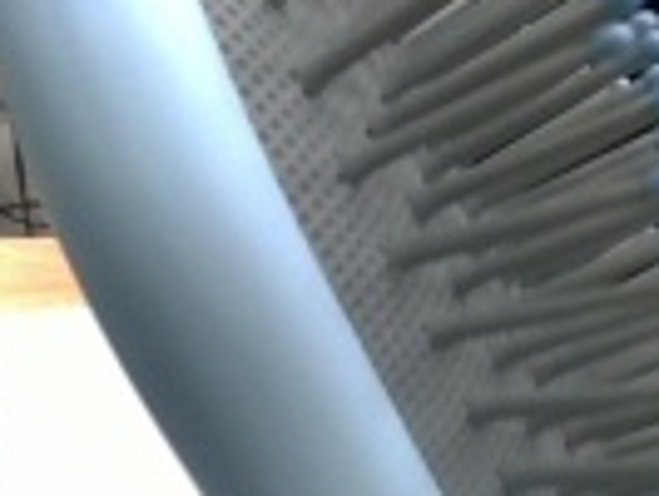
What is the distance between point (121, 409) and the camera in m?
0.43

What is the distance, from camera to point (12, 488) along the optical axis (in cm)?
35.8

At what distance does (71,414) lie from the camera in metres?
0.41

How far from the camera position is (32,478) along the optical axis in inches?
14.36

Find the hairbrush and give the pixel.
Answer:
(294, 374)

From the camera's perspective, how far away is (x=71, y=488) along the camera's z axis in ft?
1.21
